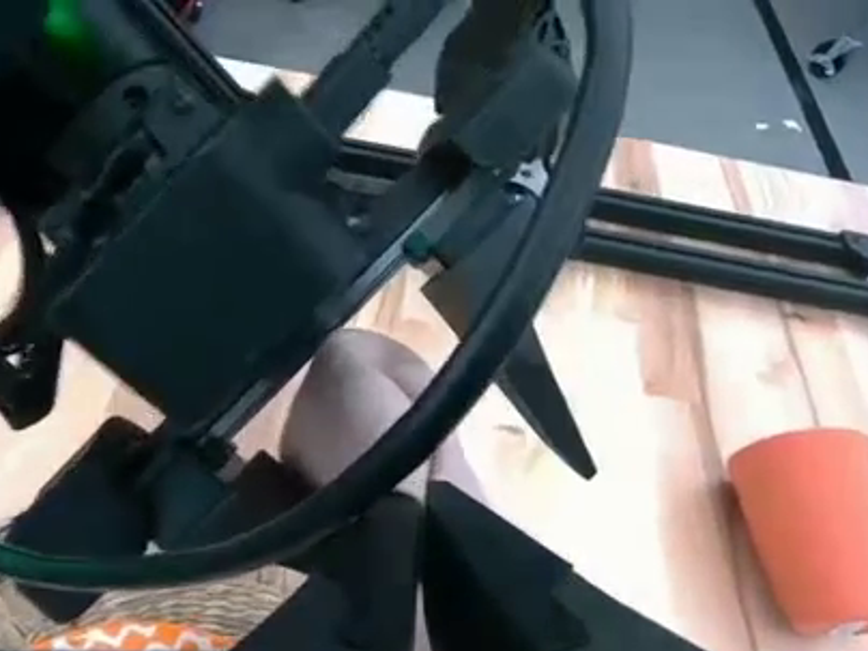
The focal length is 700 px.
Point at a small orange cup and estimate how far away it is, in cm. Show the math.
Position in the image: (804, 473)
Edge pixels: (795, 432), (847, 632)
Span in pixels = √((847 − 795)² + (632 − 432)²) = 207 px
True span ≈ 11.0 cm
Depth = focal length × true span ÷ span in pixels = 700 × 11.0 ÷ 207 = 37.2 cm
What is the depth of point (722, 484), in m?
0.457
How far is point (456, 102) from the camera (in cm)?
16.6
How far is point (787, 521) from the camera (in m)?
0.394
